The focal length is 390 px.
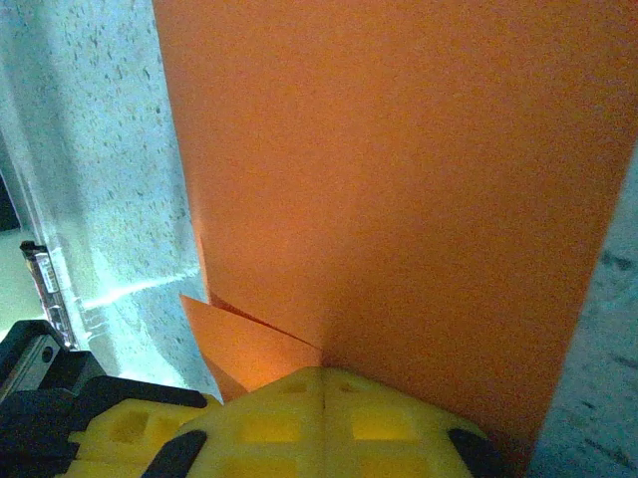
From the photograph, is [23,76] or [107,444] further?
[23,76]

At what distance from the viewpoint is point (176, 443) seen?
0.060 m

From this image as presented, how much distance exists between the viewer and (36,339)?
0.467ft

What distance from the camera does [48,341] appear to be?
0.473ft

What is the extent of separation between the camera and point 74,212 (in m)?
0.255

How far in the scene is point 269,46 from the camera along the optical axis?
0.073 meters

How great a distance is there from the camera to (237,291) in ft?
0.369

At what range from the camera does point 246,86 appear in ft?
0.269

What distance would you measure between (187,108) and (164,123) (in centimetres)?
1.8

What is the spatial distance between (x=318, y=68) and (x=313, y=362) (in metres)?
0.065

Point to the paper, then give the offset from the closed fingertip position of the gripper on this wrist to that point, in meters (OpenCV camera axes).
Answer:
[399,179], offset (0.011, -0.045, -0.032)

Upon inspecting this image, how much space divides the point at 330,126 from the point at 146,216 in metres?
0.111

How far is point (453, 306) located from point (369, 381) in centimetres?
2.9

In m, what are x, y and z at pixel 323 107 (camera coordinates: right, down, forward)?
(0.001, -0.024, 0.068)

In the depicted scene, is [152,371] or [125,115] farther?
[152,371]

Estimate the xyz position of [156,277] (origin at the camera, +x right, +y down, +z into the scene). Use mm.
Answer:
(-71, 15, 168)

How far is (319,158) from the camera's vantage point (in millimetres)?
73
